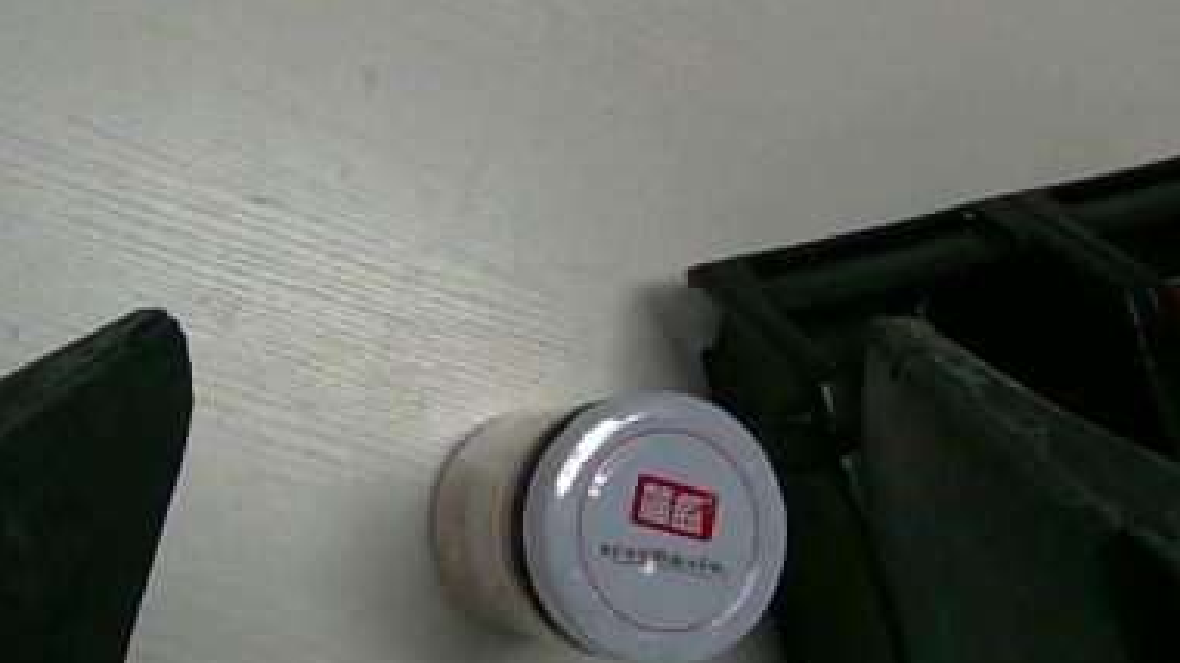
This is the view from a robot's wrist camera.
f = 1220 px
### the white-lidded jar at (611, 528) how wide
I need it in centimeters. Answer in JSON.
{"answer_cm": 5.5}

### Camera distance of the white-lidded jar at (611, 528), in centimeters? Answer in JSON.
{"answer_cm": 26.9}

